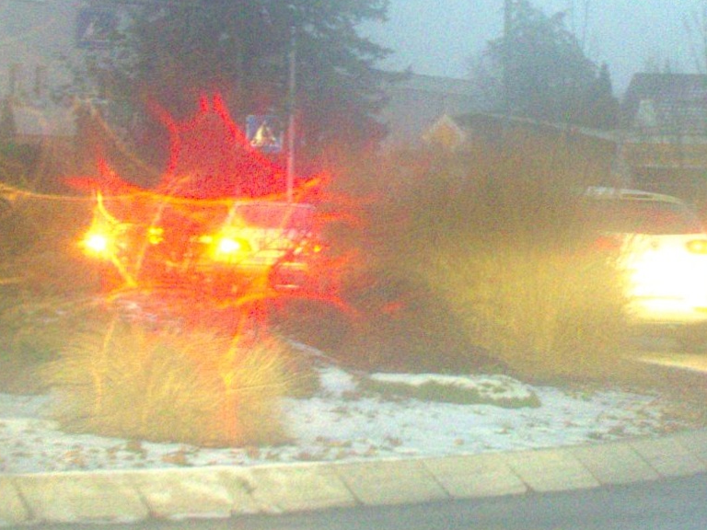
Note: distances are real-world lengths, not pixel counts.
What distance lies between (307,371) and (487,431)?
1124mm

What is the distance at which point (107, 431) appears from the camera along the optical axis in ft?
43.7

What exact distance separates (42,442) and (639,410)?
403 cm

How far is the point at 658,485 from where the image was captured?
14.1 m

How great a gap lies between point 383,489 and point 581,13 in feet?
129

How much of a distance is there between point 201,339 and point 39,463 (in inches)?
54.1

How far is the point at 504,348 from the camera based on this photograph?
1825 cm

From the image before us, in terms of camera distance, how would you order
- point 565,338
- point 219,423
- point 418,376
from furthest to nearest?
point 565,338, point 418,376, point 219,423

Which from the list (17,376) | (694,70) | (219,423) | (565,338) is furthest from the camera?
(694,70)

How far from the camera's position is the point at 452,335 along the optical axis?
16264 mm

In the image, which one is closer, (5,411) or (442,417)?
(5,411)

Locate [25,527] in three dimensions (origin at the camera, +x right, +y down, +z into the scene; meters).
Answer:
(-1.23, 0.97, 11.80)

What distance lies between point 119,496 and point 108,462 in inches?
20.6

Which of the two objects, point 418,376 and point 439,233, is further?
point 439,233

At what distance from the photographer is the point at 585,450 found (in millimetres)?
13942

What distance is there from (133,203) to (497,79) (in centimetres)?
2852

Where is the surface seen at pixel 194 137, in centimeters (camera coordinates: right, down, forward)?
(-117, -93, 2329)

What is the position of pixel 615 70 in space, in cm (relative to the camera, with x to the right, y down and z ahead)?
(428, -316, 5149)

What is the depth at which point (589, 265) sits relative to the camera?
18102 millimetres

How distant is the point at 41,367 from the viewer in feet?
47.4

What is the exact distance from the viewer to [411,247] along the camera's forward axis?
18.5 metres

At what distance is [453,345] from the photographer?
53.3ft

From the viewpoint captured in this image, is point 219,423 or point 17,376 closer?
point 219,423
